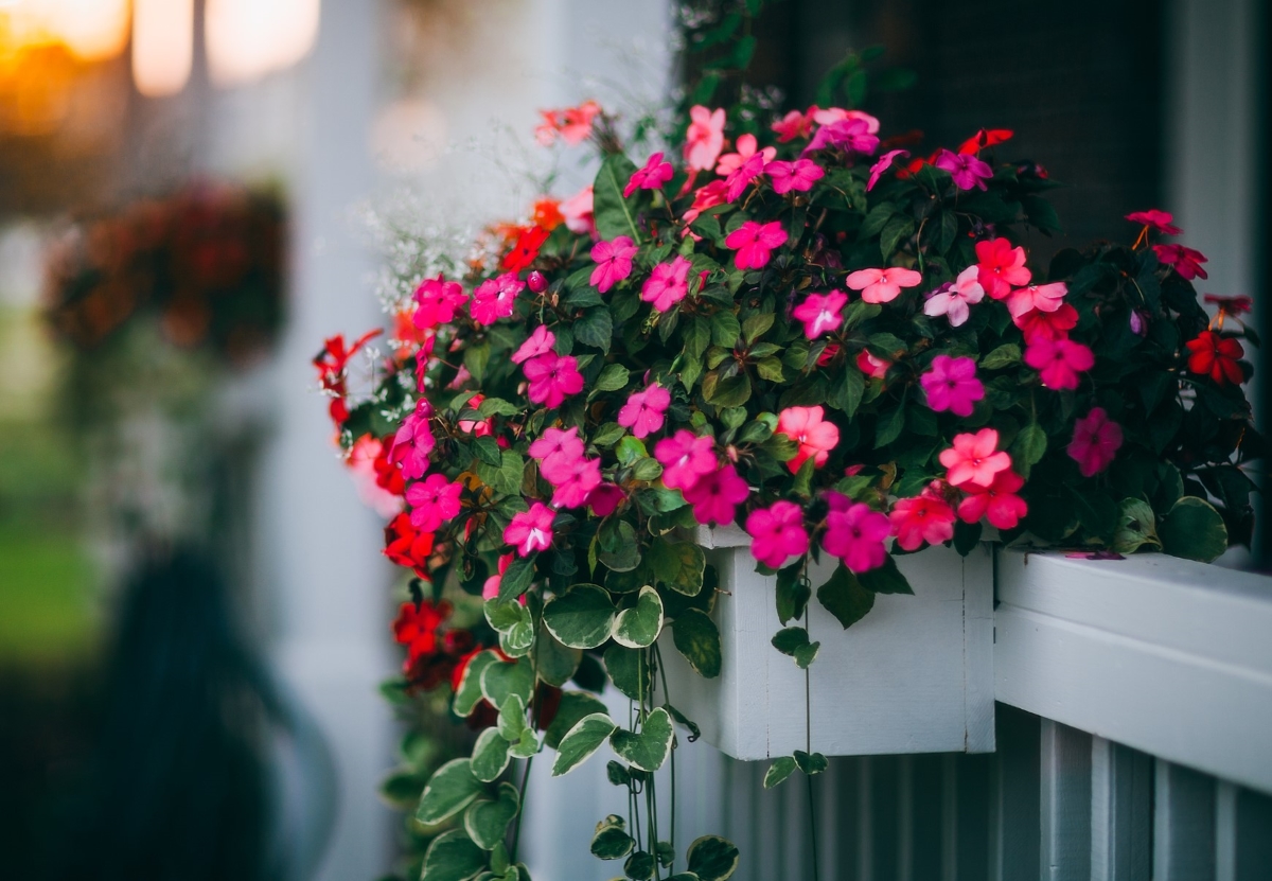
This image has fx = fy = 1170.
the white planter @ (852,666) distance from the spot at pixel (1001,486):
154 millimetres.
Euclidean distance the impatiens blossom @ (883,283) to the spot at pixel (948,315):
46 millimetres.
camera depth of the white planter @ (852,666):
739 millimetres.
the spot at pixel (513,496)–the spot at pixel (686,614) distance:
131 millimetres.
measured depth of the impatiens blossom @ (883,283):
703 millimetres.
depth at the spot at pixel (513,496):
729 millimetres.
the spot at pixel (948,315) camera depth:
713 millimetres.
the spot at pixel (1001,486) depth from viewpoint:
666 millimetres.
